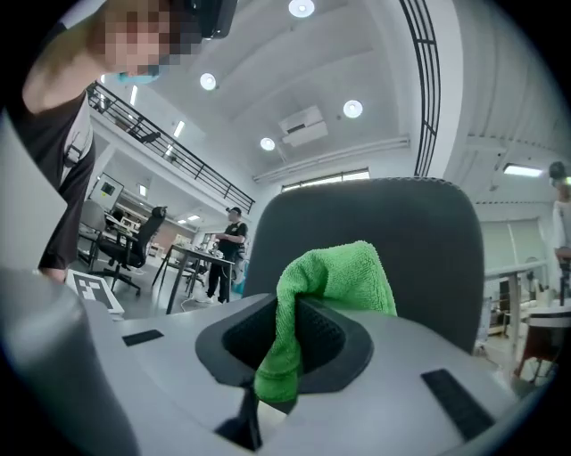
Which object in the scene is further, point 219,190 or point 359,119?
point 219,190

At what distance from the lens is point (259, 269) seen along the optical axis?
0.202 meters

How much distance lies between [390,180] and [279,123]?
5.033 m

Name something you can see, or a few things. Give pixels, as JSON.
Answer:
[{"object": "high white ceiling", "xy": [357, 52]}]

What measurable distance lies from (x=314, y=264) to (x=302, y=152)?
5768 mm

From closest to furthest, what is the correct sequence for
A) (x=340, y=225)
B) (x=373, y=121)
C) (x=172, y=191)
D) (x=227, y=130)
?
(x=340, y=225)
(x=373, y=121)
(x=172, y=191)
(x=227, y=130)

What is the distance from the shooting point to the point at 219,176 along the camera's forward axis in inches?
186.90

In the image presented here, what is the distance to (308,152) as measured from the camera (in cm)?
490.4

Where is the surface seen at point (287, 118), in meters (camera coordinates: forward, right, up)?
(3.663, 0.040, 3.505)

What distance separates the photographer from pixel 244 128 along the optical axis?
14.630ft

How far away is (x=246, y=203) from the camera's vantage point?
19.004ft

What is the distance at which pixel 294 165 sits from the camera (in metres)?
4.876

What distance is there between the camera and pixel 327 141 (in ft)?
14.003

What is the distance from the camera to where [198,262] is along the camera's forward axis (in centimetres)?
212.7

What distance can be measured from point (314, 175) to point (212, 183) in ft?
12.922

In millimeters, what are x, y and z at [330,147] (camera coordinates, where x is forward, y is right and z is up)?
(4444, 1629, 2971)

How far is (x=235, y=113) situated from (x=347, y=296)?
6000mm

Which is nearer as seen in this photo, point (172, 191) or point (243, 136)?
point (172, 191)
